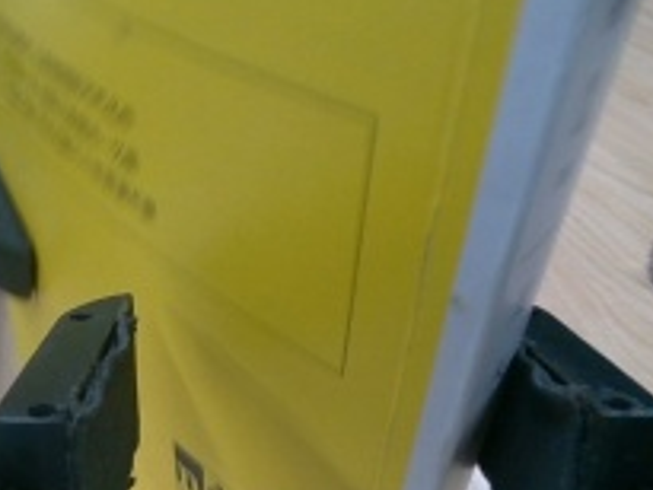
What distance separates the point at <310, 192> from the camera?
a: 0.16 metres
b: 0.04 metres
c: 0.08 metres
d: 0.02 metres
c
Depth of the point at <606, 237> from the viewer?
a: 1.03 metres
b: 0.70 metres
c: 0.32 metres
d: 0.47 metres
c
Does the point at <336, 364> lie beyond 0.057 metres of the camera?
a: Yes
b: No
a
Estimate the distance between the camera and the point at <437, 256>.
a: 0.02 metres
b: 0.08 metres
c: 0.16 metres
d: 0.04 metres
b
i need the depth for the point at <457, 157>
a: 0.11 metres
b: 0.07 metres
b
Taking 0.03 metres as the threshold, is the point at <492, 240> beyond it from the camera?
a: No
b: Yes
b
